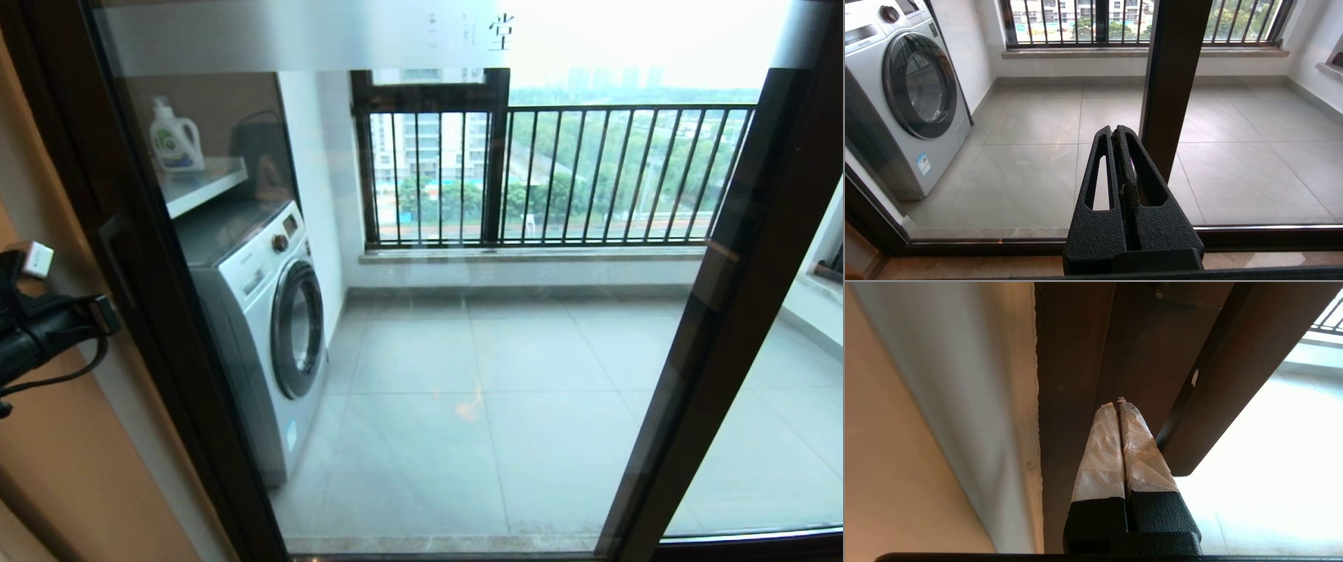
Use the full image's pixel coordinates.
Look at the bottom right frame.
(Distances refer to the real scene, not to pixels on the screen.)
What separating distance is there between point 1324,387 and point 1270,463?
111.5 cm

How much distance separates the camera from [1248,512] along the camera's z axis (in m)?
1.230

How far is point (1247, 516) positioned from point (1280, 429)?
2.591ft

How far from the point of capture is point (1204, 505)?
1222mm

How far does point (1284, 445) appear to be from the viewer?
1.574 m

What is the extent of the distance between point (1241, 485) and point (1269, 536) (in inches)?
10.31

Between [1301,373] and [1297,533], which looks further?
[1301,373]

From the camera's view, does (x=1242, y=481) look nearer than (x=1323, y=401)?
Yes

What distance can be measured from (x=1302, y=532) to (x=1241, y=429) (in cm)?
64.7

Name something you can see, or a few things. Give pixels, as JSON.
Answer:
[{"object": "handle bar", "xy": [1218, 383]}]

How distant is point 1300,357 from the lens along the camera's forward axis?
1994 mm

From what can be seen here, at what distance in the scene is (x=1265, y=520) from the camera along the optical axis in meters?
1.212

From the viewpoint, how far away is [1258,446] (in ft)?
5.052

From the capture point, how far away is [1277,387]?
1.939m

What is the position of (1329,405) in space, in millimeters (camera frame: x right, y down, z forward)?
(1772, -151, 1889)

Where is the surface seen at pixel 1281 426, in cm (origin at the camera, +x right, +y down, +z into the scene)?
(125.6, 0.9, 168.3)

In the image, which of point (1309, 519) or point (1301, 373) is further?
point (1301, 373)

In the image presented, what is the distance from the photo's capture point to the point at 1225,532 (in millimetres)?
1146
